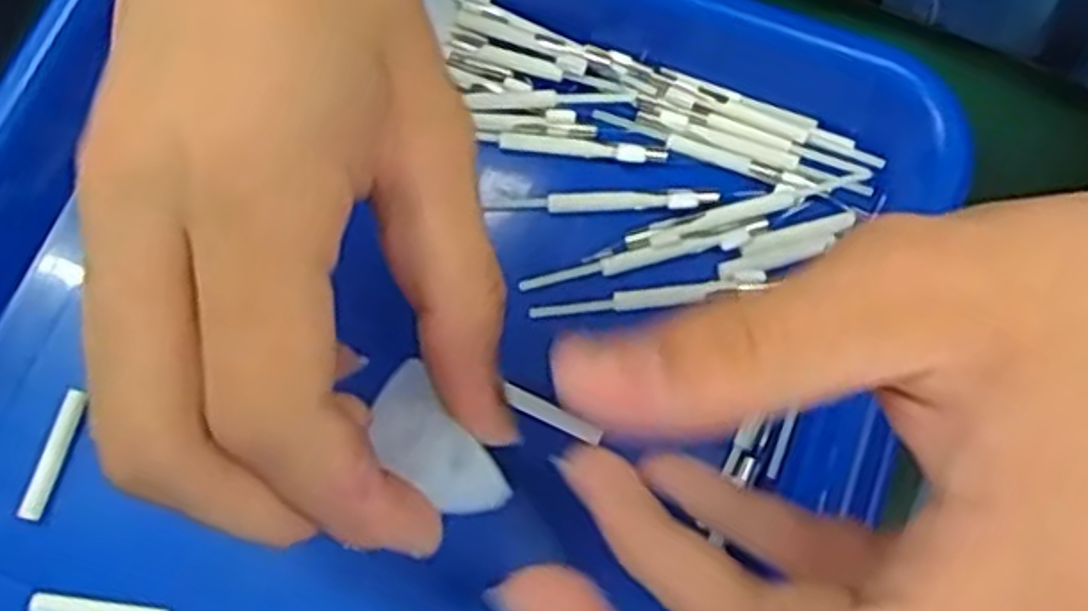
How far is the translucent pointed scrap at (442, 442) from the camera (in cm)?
21.2
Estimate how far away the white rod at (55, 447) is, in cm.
26.9
